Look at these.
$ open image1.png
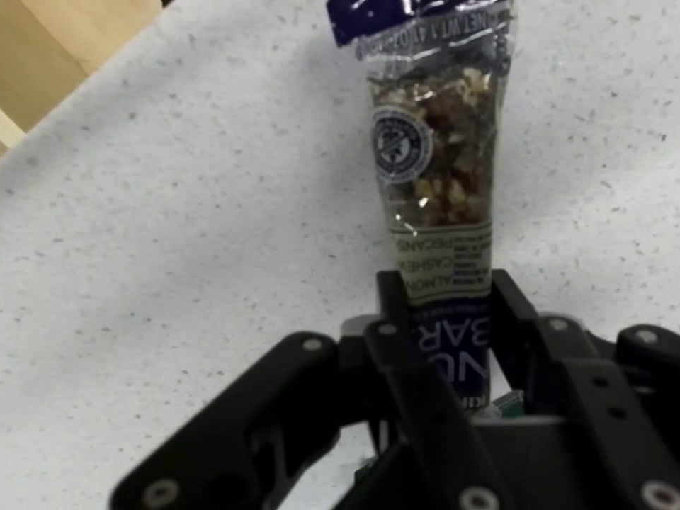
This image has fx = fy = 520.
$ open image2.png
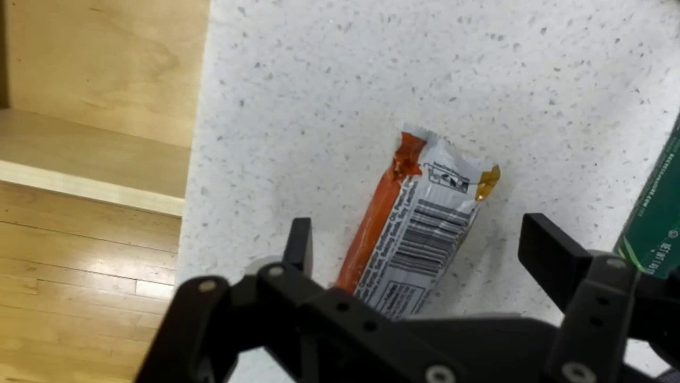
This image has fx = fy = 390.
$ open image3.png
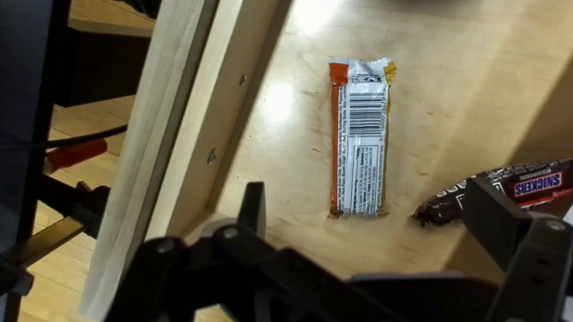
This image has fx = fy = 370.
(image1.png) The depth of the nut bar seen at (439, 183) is 5.3 inches.
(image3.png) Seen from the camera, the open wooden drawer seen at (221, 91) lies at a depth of 8.7 inches.
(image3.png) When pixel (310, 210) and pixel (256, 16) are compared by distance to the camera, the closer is pixel (256, 16).
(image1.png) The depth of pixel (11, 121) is 9.8 inches.
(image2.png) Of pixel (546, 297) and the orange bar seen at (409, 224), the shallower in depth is the orange bar seen at (409, 224).
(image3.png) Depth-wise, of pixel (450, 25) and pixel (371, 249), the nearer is pixel (450, 25).
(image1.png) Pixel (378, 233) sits 7.8 inches from the camera.
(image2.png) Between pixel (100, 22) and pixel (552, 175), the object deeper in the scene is pixel (100, 22).
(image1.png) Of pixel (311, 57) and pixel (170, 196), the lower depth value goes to pixel (311, 57).
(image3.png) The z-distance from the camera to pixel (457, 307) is 3.3 inches.
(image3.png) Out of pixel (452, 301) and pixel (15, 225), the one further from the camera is pixel (15, 225).
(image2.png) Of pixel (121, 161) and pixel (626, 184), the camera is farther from pixel (121, 161).
